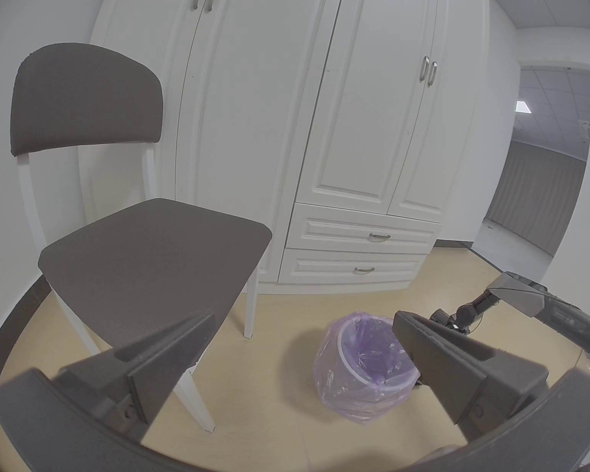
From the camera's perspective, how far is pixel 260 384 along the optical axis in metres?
0.52

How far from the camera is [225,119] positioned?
500 mm

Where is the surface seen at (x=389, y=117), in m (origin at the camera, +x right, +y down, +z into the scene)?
(0.333, -0.411, 0.575)

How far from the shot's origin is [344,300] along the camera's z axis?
3.061ft

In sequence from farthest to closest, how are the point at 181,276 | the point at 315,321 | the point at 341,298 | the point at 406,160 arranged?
1. the point at 341,298
2. the point at 315,321
3. the point at 406,160
4. the point at 181,276

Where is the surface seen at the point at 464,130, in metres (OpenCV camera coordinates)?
(0.776, -0.464, 0.637)

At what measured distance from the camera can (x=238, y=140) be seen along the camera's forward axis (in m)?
0.54

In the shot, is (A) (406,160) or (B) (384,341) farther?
(A) (406,160)

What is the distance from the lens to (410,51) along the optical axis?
45.2cm

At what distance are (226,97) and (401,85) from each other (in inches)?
23.37

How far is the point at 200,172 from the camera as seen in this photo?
0.56m

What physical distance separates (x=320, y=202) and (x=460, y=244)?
7.325ft

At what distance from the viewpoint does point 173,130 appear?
0.48 m

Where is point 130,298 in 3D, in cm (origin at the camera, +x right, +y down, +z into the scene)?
(-21.2, 8.5, 20.8)

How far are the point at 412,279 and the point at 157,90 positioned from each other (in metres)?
1.39

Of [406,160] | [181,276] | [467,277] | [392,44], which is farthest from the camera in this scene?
[467,277]

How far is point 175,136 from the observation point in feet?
1.61

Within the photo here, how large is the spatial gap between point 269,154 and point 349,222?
1.291ft

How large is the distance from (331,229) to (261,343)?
1.611ft

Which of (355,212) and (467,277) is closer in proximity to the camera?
(355,212)

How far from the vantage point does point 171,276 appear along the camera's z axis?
0.26 meters

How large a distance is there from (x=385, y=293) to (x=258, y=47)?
3.987 ft

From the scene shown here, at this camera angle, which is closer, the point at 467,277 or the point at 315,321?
the point at 315,321
